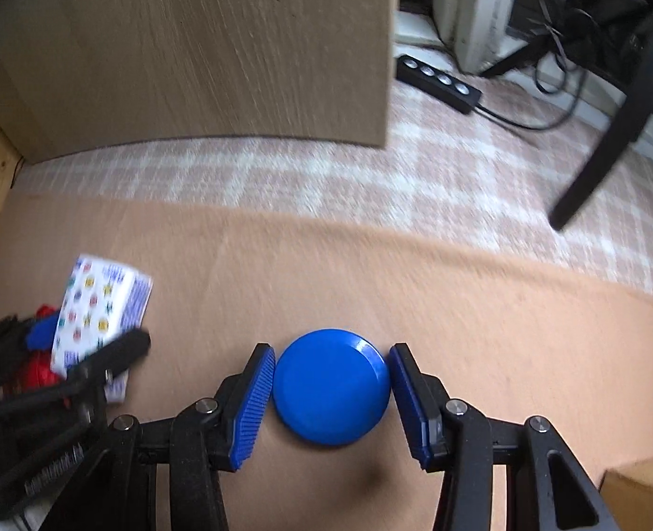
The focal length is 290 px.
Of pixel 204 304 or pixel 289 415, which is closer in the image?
pixel 289 415

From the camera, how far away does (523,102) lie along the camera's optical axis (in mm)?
157

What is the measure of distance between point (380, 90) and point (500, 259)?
0.10 m

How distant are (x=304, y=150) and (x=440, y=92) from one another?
0.342 ft

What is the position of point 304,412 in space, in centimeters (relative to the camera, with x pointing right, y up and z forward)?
(-0.9, -6.0, 10.9)

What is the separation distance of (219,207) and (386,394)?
0.13 m

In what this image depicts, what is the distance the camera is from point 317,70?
12.4 cm

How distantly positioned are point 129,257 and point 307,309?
0.13 meters

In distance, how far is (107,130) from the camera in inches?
7.45

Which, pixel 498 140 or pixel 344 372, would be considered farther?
pixel 498 140

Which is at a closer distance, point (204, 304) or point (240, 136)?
point (204, 304)

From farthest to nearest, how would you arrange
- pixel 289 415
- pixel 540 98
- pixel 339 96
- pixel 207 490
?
pixel 540 98, pixel 339 96, pixel 289 415, pixel 207 490

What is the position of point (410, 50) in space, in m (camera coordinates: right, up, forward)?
(0.068, 0.177, 0.183)

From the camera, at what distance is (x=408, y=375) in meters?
0.09

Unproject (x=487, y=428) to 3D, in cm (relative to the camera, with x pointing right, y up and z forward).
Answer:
(4.4, -4.4, 6.1)

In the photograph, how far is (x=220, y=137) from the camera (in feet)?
0.60

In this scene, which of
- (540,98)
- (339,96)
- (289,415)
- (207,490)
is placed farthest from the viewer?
(540,98)

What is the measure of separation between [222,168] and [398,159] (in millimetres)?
111

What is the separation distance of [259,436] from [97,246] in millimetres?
181

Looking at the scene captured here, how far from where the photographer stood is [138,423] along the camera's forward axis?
64 millimetres

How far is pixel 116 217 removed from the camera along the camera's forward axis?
0.18 m

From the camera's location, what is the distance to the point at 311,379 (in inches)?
4.40

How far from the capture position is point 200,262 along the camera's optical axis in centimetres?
15.3
